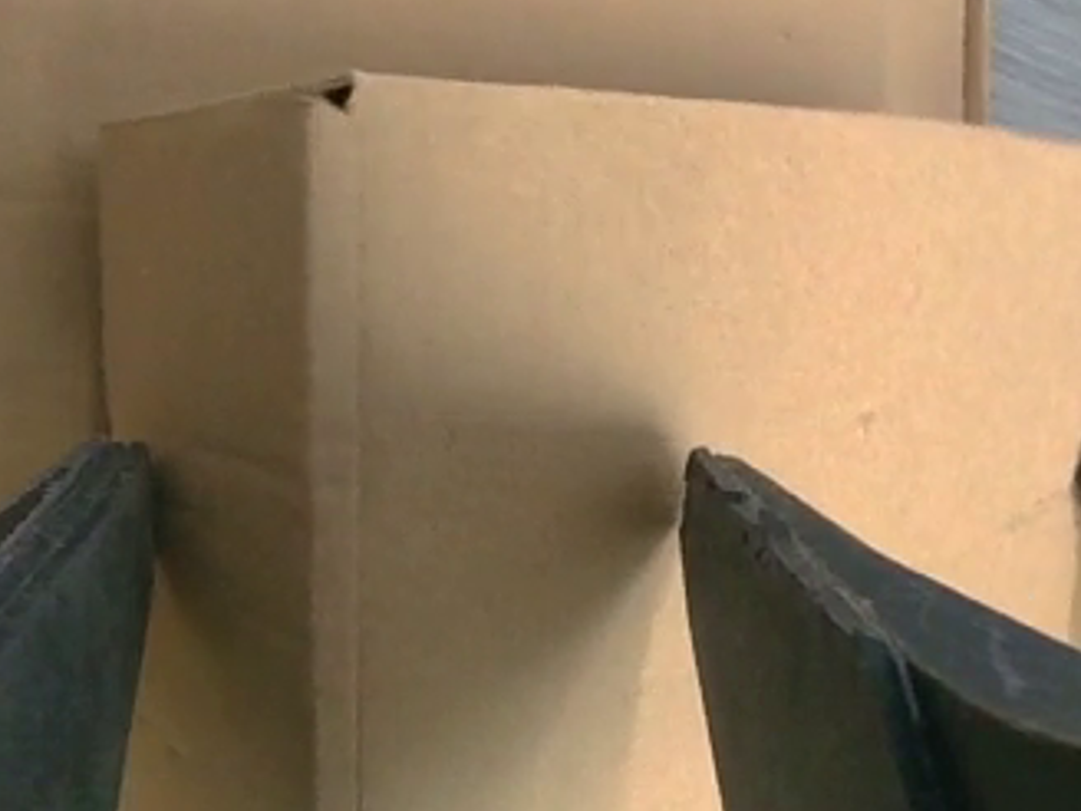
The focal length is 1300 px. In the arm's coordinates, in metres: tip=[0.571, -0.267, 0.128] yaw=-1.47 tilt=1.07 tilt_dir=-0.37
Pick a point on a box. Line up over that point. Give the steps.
Box: at (430, 324)
Where the gripper would land: (422, 475)
Offset right in the picture ≈ -0.011 m
Offset up in the picture ≈ 0.017 m
Picture right, in the arm's axes = (cos(yaw), sin(yaw)) = (cos(-1.47), sin(-1.47)) = (0.101, -0.995)
Picture up, in the arm's axes = (-sin(yaw), cos(yaw)) = (0.995, 0.101)
Move = offset right * picture right + offset up * picture up = -0.011 * (0.101, -0.995) + 0.017 * (0.995, 0.101) = (0.016, 0.013) m
Goal = tip + move = (0.571, -0.267) + (0.016, 0.013) = (0.587, -0.254) m
Distance to move = sqrt(0.016^2 + 0.013^2) = 0.021 m
Lined up before the move (within 0.02 m)? 0.021 >= 0.02, so no
